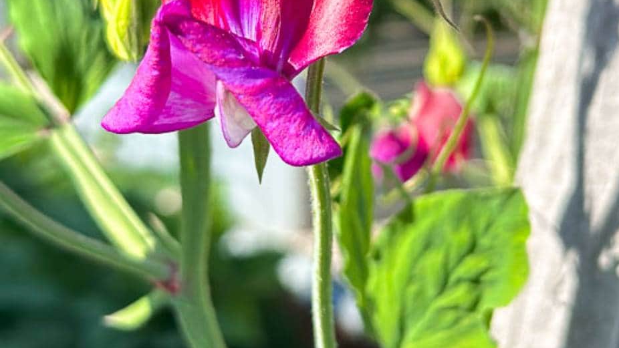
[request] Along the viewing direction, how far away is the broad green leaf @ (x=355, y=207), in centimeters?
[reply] About 36.3 centimetres.
